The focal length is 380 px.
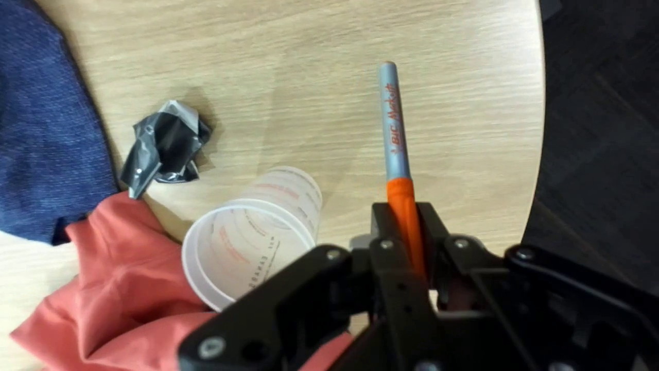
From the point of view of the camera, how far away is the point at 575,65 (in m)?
0.962

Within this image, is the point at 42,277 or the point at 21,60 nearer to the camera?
the point at 21,60

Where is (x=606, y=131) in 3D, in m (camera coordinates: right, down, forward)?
(0.738, -0.150, 1.018)

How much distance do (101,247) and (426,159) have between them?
31.1cm

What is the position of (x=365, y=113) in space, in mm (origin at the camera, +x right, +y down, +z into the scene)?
(28, -61, 317)

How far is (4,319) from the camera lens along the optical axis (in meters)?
0.455

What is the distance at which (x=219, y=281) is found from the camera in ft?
0.907

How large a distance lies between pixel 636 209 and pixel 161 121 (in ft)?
4.254

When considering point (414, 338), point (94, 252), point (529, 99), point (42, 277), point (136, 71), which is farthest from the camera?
point (42, 277)

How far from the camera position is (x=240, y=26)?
299mm

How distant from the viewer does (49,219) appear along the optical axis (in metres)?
0.360

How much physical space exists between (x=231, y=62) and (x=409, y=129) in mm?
158

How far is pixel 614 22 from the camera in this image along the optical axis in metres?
0.914

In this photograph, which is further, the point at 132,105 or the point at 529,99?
the point at 132,105

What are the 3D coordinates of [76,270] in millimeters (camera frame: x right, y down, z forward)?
(-279, 92, 413)

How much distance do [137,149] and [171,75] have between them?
2.71 inches

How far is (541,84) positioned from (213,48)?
10.31 inches

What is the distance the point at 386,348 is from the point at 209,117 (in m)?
0.294

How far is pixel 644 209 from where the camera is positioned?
1.095 meters

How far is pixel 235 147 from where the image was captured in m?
0.341

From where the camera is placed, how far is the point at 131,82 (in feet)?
1.069

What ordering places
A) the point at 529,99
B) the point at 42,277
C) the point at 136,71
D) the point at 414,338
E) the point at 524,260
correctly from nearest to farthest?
the point at 414,338
the point at 524,260
the point at 529,99
the point at 136,71
the point at 42,277

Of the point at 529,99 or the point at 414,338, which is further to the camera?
the point at 529,99
